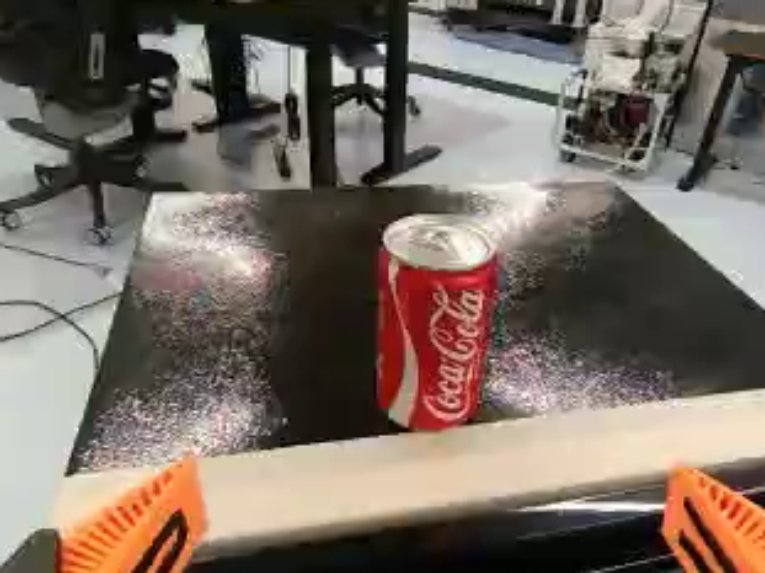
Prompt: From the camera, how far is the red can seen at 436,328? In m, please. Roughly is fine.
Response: Approx. 0.28 m.

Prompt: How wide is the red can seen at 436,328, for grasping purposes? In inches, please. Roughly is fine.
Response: Approx. 2 in.

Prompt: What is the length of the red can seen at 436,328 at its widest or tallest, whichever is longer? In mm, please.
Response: Approx. 112 mm.

